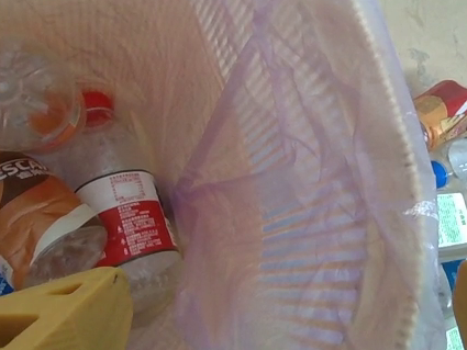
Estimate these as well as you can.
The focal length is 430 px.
Would pulling the brown Nescafe bottle at (14,205) toward the pink liner at (300,85) mean dragging it to the right in the image?
yes
Suppose both were swapped for identical balls at the same spots. Which ball would appear tinier, the pink liner at (300,85) or the brown Nescafe bottle at (14,205)?
the brown Nescafe bottle
Starting above the pink liner at (300,85), does the gripper need to move right in the image to reach the brown Nescafe bottle at (14,205)?
no
Cutting a taut straight cable from the camera to each object, which object, the brown Nescafe bottle at (14,205) or the pink liner at (300,85), gets the shorter cable?
the pink liner
